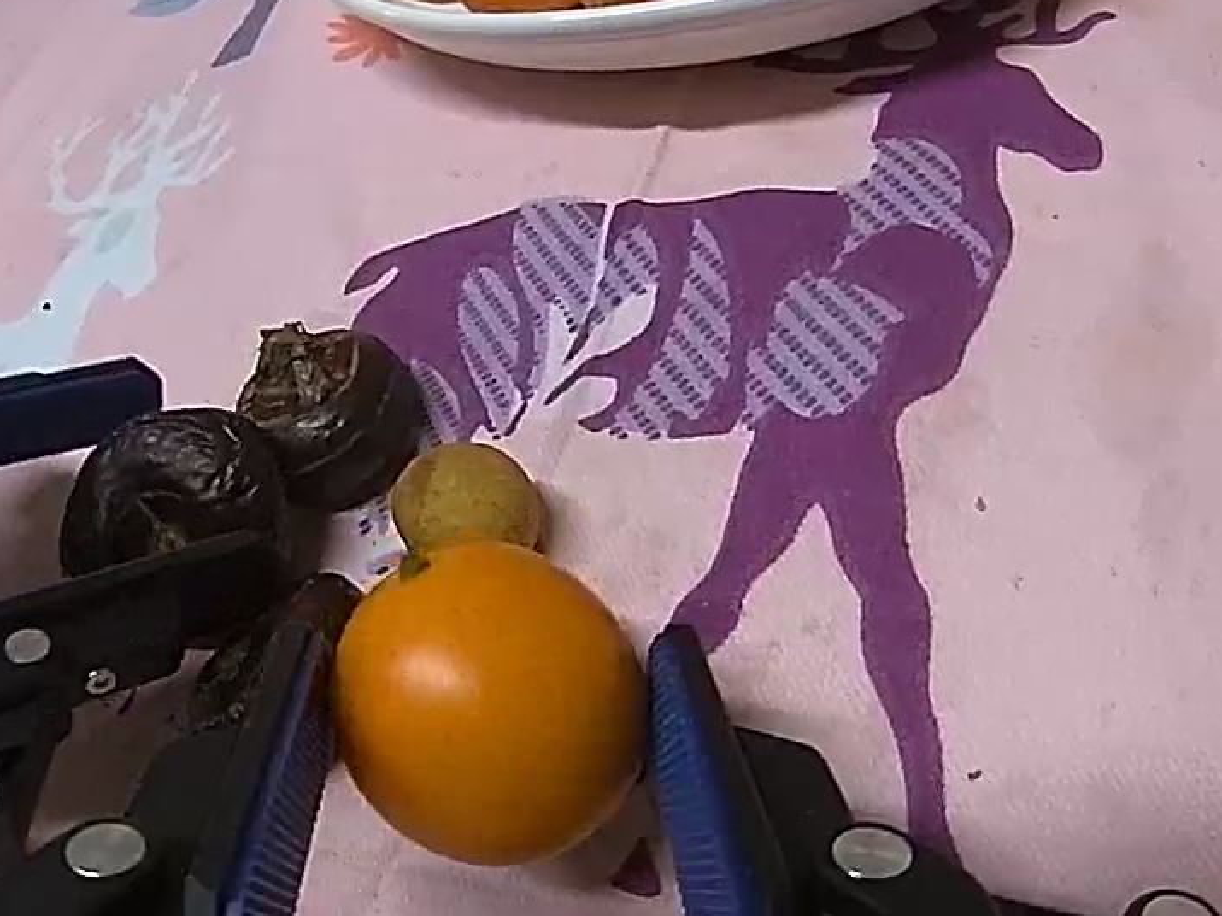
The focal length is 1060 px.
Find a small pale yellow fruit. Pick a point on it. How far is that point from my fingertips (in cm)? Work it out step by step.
Where the fingertips would meet: at (497, 678), depth ≈ 12.9 cm
Small pale yellow fruit: at (467, 493), depth ≈ 16.7 cm
Ahead = object depth − fingertip depth = 16.7 − 12.9 = 3.8 cm
Right of the fingertips ≈ -0.5 cm
Down from the fingertips ≈ -2.0 cm
Total distance = √(ahead² + right² + down²) = √(3.8² + (-0.5)² + (-2.0)²) = 4.3 cm
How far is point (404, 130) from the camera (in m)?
0.267
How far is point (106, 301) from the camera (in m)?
0.280
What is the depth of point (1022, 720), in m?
0.129
